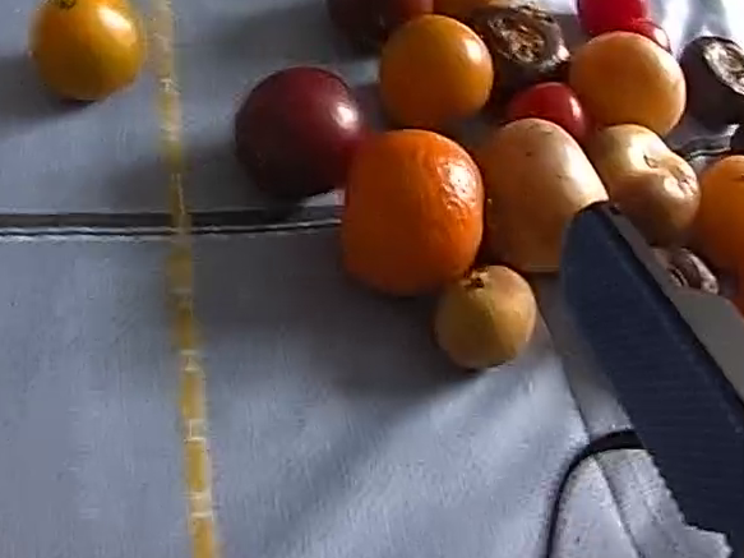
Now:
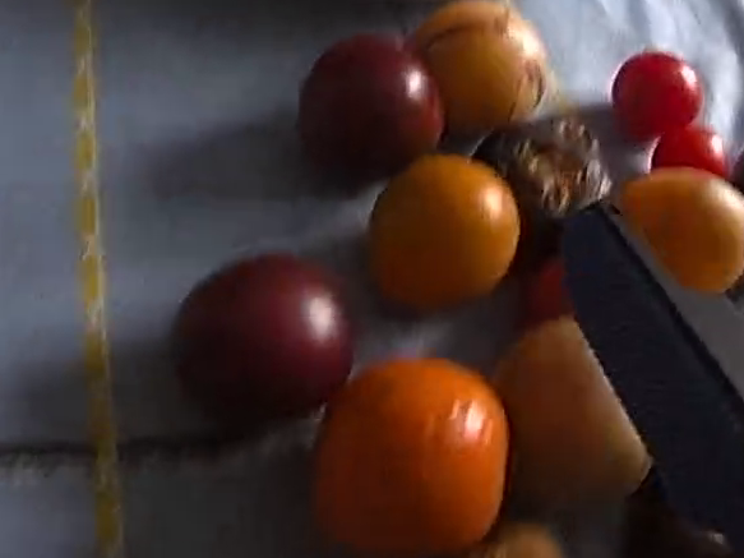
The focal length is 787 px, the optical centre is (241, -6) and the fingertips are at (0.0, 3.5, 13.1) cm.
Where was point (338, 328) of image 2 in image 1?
[358, 126]
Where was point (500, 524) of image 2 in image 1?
[484, 257]
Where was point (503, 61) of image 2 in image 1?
out of view
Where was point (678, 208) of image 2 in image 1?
[615, 53]
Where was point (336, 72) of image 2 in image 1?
out of view
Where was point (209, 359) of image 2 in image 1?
[263, 132]
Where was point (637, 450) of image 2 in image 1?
[585, 204]
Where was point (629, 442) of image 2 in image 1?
[578, 196]
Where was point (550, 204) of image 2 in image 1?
[518, 57]
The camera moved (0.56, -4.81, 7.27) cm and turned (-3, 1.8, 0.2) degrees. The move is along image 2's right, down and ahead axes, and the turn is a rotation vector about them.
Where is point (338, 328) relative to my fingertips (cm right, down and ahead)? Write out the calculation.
Same point in image 1: (358, 126)
Lens distortion: too large to triangulate
Depth by eye ≈ 15.6 cm
Right of the camera ≈ 2.1 cm
Down from the camera ≈ 7.1 cm
Offset = (right, down, depth) − fingertips = (2.1, 7.1, 15.6) − (0.0, 3.5, 13.1) = (2.1, 3.6, 2.5) cm
Would the fingertips close on that exact spot? no
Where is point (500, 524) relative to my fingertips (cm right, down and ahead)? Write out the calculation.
Same point in image 1: (484, 257)
Lens distortion: too large to triangulate
Depth by eye ≈ 12.9 cm
Right of the camera ≈ 5.4 cm
Down from the camera ≈ 10.9 cm
Offset = (right, down, depth) − fingertips = (5.4, 10.9, 12.9) − (0.0, 3.5, 13.1) = (5.4, 7.4, -0.2) cm
Would the fingertips close on that exact spot? no
